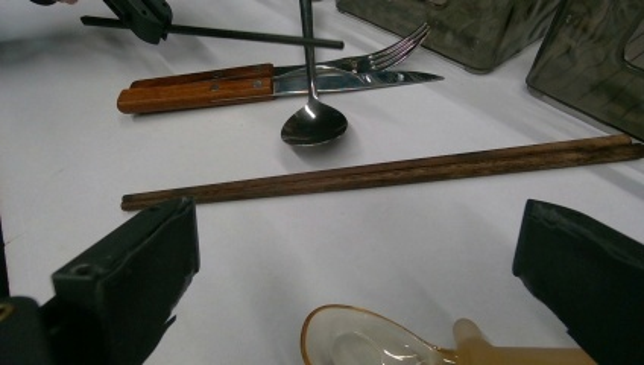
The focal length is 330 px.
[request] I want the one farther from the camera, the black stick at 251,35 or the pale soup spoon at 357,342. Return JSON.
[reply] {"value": "black stick"}
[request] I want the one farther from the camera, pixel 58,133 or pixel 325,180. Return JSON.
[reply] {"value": "pixel 58,133"}
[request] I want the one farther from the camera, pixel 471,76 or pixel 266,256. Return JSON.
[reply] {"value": "pixel 471,76"}
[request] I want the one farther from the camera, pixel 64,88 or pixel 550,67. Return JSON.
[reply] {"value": "pixel 64,88"}
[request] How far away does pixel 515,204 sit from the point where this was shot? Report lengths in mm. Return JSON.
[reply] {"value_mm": 144}
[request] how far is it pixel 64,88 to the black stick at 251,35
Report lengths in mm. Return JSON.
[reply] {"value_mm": 148}
